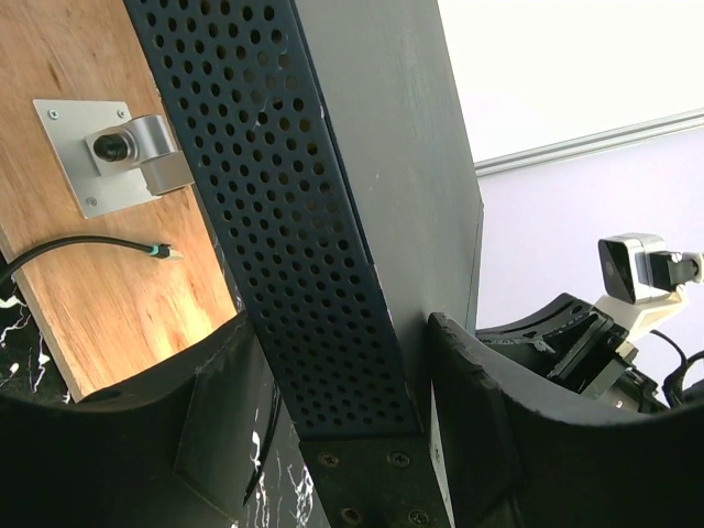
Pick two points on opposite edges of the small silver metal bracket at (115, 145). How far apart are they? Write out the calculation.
Real span ≈ 9.9 cm
Endpoints: (95, 101), (140, 202)
Span in pixels = √((140 - 95)² + (202 - 101)²) = 111 px
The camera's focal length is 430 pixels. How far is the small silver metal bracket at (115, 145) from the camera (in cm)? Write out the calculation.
Depth = focal length × real span / span in pixels = 430 × 9.9 / 111 = 38.4 cm
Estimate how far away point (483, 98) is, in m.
0.94
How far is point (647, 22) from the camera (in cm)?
82.3
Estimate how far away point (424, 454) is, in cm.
12.5
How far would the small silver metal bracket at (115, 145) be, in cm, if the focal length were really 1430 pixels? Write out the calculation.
Depth = focal length × real span / span in pixels = 1430 × 9.9 / 111 = 127.5 cm
